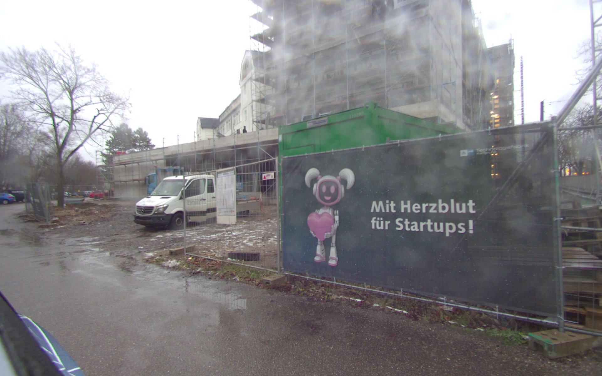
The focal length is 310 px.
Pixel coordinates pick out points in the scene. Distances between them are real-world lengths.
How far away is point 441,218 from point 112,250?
8429mm

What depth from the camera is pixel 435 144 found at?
6635mm

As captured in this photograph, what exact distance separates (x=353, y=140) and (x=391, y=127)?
697 mm

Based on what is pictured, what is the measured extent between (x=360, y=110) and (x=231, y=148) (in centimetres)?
2461

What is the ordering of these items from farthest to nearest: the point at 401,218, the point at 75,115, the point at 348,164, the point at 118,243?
the point at 75,115, the point at 118,243, the point at 348,164, the point at 401,218

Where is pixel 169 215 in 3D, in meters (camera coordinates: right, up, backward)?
(-5.14, -1.11, -12.63)

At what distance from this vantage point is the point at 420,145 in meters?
6.21

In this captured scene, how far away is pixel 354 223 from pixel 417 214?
2.75 feet

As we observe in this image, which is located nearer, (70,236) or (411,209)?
(411,209)

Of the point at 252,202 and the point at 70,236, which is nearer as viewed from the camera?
the point at 252,202

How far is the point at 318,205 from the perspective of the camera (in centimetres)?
451

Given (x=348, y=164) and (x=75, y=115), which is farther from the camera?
(x=75, y=115)

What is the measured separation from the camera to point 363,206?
4072 millimetres

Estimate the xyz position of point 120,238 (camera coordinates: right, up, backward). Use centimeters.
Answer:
(-614, -175, -1092)

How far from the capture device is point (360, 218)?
13.4ft

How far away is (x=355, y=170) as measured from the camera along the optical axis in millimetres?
4129

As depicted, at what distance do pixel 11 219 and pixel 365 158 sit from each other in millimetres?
22539

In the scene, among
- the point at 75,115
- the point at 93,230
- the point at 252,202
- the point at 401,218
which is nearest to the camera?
the point at 401,218

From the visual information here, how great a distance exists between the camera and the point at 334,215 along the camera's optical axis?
4.34 metres

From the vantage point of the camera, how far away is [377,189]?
13.1 ft

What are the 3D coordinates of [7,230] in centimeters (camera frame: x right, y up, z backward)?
(-1260, -183, -1364)

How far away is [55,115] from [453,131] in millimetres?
22557

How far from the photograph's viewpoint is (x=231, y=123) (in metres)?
70.0
